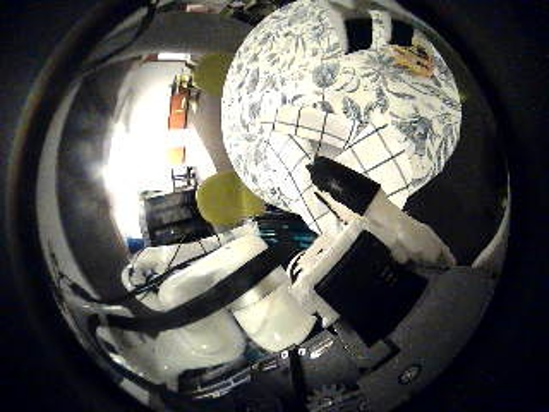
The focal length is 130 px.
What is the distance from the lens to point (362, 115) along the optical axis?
19.5 centimetres

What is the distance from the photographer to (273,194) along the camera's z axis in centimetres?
42.4

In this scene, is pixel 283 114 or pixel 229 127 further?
pixel 229 127

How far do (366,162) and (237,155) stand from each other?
491mm

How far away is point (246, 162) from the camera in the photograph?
0.499 meters

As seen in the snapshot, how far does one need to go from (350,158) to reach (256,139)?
1.054 ft

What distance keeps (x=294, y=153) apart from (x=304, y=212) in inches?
4.83

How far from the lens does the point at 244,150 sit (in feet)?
1.627

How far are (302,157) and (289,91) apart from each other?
23.9 cm

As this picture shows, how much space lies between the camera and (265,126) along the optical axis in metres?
0.291

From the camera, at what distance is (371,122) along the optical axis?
0.164 meters

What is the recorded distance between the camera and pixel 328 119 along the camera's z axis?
0.214 metres

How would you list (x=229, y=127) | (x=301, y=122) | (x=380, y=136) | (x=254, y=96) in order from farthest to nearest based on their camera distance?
(x=229, y=127) → (x=254, y=96) → (x=301, y=122) → (x=380, y=136)

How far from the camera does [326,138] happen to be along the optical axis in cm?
23.9

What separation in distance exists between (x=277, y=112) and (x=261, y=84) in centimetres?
24.5

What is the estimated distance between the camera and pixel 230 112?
50.4 cm

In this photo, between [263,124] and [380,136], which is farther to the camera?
[263,124]

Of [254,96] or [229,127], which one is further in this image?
[229,127]

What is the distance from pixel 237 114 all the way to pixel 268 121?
0.311 m

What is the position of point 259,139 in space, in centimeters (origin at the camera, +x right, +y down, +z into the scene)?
(-4.5, -21.0, 40.5)

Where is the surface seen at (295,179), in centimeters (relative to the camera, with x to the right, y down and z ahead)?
(4.6, -4.9, 26.4)

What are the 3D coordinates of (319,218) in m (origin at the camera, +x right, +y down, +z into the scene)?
(0.082, 0.027, 0.223)

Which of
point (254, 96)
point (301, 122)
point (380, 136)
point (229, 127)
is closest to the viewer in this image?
point (380, 136)
